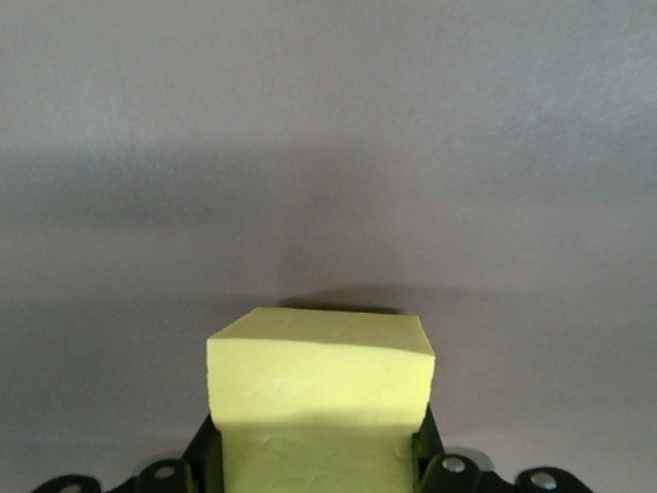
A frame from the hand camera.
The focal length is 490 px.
Operator: Distance of the yellow block located at <319, 373> from the lens, in centimetres? Tell me briefly.
Robot: It's 13.0 centimetres away.
Operator: what is the distance from camera to the spot at <154, 19> minus the distance to the spot at <277, 396>
Report lengths in centimetres. Tell me briefly.
Robot: That's about 5.3 centimetres.
Operator: In this picture, how far from the camera is the spot at <208, 409>, in centimetres? Tell me briefly.
Robot: It's roughly 21.7 centimetres from the lens.
Operator: what depth is the spot at <283, 300> at
Report lengths in centimetres. Tell me briefly.
Robot: Looks like 20.4 centimetres.
Operator: How much is the distance from the spot at <113, 243> to the spot at <154, 19>, in centimetres? Tell me briefly.
Robot: Estimated: 9.0 centimetres.
Operator: At what distance from the camera does the spot at <327, 462> appear, in centimetres? Tell me briefly.
Robot: Roughly 13.2 centimetres.
Operator: The spot at <507, 33> is how far from the camera, in centimetres? Tell me briefly.
Robot: Estimated at 17.3 centimetres.
